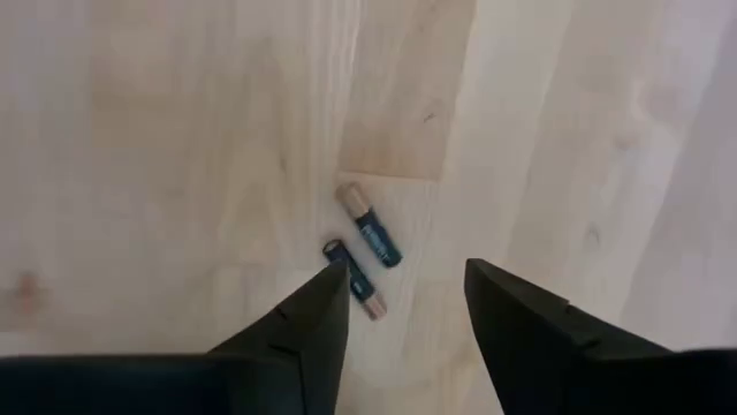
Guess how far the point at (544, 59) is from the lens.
16.9 cm
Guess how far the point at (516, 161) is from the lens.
18.1 cm
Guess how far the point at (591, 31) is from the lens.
17.1 cm
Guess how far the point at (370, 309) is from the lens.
18.5 cm
